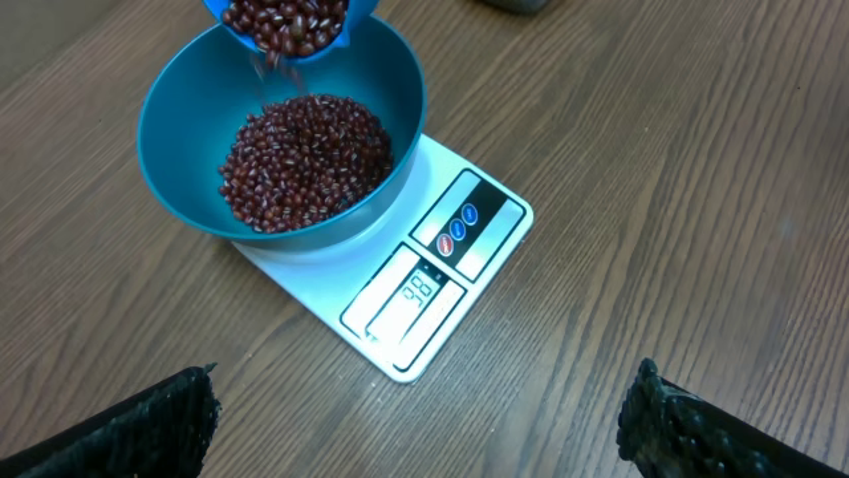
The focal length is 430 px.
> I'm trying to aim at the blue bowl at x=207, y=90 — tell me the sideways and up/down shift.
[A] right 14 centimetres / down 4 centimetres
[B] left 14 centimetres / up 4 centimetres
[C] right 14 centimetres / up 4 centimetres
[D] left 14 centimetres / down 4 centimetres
[B] left 14 centimetres / up 4 centimetres
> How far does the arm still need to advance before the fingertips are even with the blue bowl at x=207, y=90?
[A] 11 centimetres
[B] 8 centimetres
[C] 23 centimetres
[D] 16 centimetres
[C] 23 centimetres
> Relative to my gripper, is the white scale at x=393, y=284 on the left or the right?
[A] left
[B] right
[A] left
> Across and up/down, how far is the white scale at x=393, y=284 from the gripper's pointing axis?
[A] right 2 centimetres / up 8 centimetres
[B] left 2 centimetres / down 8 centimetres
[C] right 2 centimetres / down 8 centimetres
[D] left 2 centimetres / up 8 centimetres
[B] left 2 centimetres / down 8 centimetres
